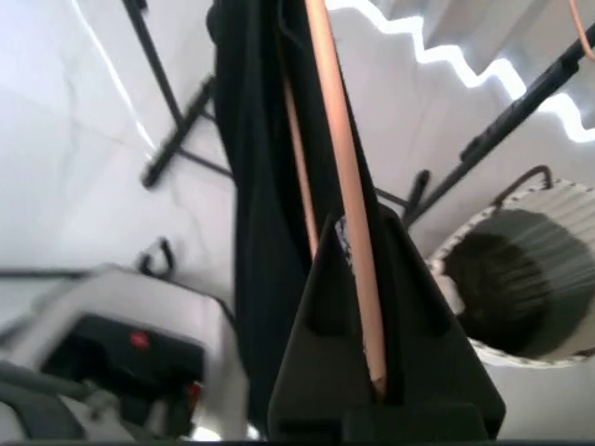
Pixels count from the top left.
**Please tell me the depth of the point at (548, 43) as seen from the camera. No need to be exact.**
1166 mm

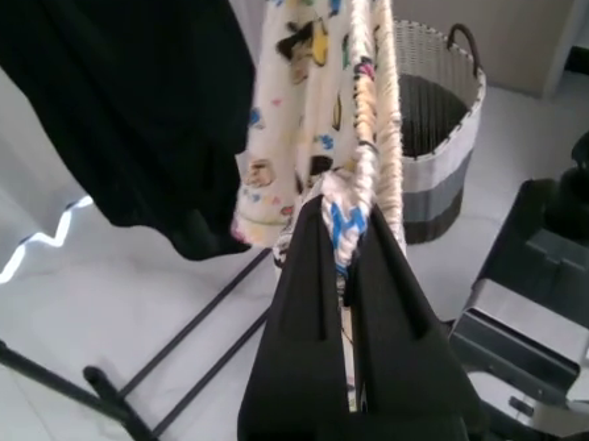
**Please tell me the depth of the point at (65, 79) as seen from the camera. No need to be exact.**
578 mm

